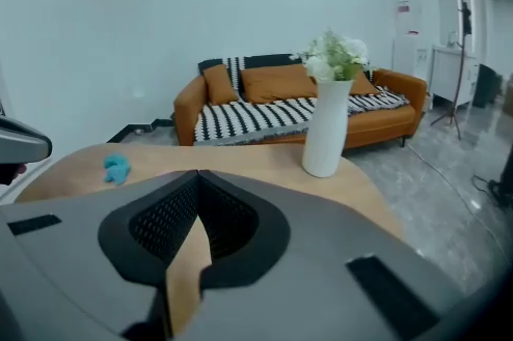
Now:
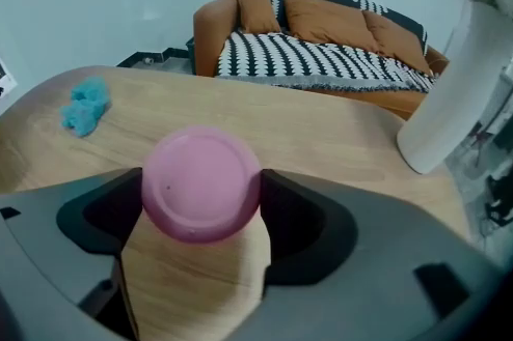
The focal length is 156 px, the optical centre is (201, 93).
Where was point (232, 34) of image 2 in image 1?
[203, 107]
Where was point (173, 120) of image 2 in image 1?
[168, 171]
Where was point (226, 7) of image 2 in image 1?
[197, 89]
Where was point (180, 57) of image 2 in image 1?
[166, 126]
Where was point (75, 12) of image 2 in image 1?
[79, 95]
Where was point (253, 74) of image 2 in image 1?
[220, 136]
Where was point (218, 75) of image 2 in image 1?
[196, 141]
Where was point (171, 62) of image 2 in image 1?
[160, 131]
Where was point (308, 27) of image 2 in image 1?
[258, 92]
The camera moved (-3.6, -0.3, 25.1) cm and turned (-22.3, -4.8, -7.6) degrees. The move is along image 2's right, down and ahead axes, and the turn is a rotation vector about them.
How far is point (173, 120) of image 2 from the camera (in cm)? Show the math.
In image 1: (168, 171)
Lens distortion: too large to triangulate
Depth by eye ~ 22.0 cm
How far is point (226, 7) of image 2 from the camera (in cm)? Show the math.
In image 1: (197, 89)
Lens distortion: too large to triangulate
Depth by eye ~ 62.4 cm
